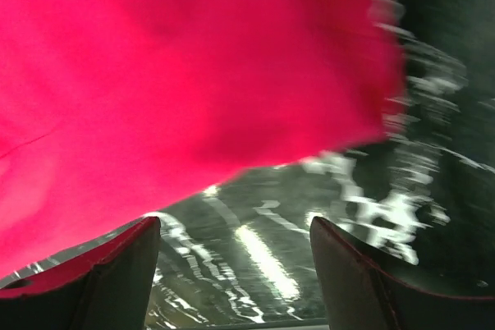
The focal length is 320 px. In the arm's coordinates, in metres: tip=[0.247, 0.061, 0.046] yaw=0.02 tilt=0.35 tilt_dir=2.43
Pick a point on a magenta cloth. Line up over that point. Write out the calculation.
Magenta cloth: at (126, 97)
Spot straight below the gripper: (252, 177)
Error right in the picture ≈ -0.064 m
Error up in the picture ≈ 0.044 m
Picture right, in the arm's axes = (cos(yaw), sin(yaw)) = (cos(0.02), sin(0.02)) = (1.000, 0.020)
Picture up, in the arm's axes = (-sin(yaw), cos(yaw)) = (-0.020, 1.000)
Move = error right × picture right + error up × picture up = -0.064 × (1.000, 0.020) + 0.044 × (-0.020, 1.000) = (-0.065, 0.043) m
New position = tip + move = (0.247, 0.061) + (-0.065, 0.043) = (0.182, 0.104) m
Length of the move = √((-0.065)² + 0.043²) = 0.078 m
Already lined up (within 0.02 m)? 0.078 ≥ 0.02, so no
